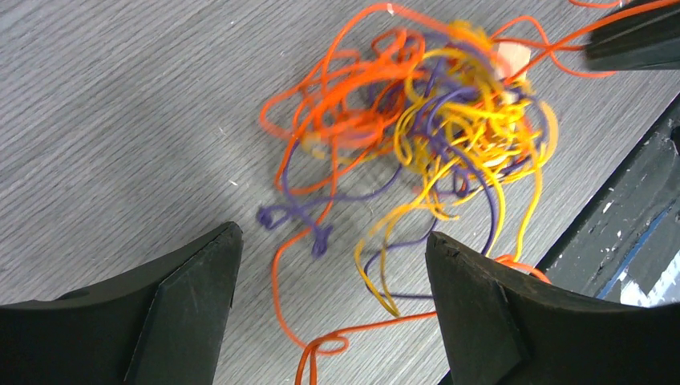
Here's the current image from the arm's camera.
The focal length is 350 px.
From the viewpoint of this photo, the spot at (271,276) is 16.4 centimetres away.
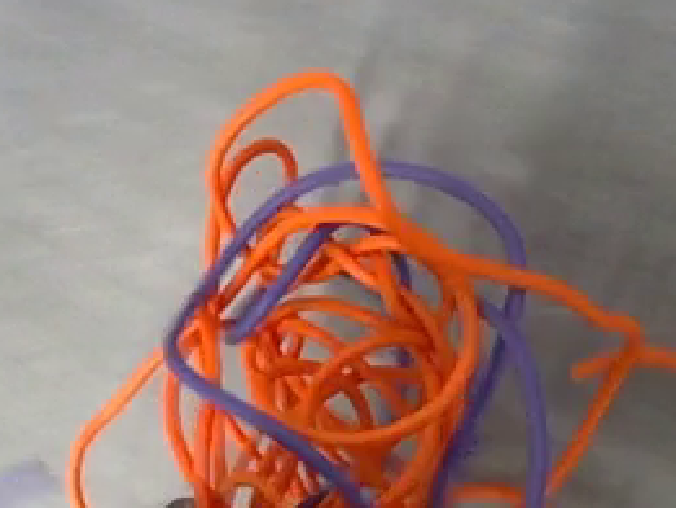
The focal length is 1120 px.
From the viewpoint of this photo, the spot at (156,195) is 18.3 centimetres away.
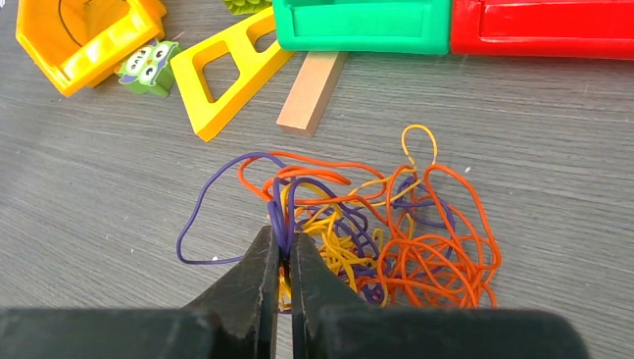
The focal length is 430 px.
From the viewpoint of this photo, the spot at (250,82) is 32.7 centimetres away.
